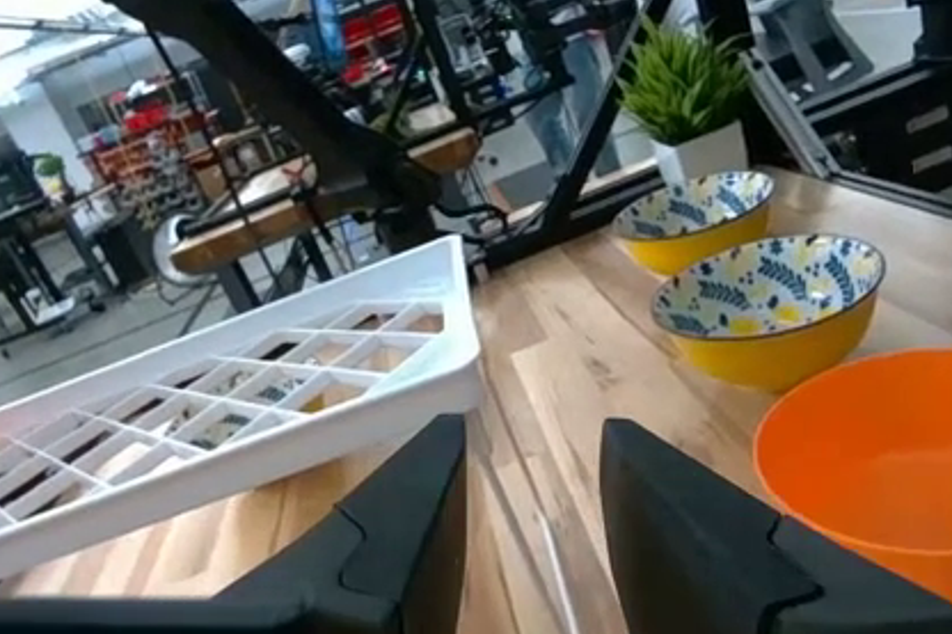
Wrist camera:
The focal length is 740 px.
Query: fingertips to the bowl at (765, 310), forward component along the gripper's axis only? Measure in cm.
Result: 33.8 cm
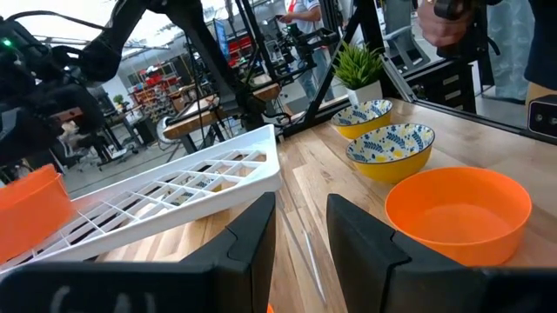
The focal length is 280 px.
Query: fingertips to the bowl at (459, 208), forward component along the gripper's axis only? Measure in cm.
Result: 17.9 cm
